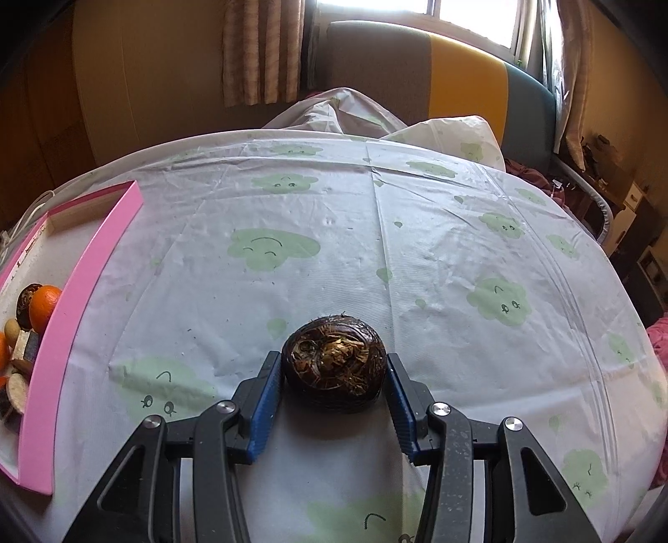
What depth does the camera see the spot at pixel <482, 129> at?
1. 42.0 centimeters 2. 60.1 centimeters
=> 1.
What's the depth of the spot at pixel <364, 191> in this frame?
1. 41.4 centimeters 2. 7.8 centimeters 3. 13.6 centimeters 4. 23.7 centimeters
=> 4.
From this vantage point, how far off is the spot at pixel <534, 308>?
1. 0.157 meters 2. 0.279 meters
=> 1.
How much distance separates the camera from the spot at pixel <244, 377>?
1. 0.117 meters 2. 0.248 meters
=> 1.
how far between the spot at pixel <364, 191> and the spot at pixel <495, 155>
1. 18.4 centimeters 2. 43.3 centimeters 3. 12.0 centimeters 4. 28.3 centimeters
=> 2.
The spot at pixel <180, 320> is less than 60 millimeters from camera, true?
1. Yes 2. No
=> 2.
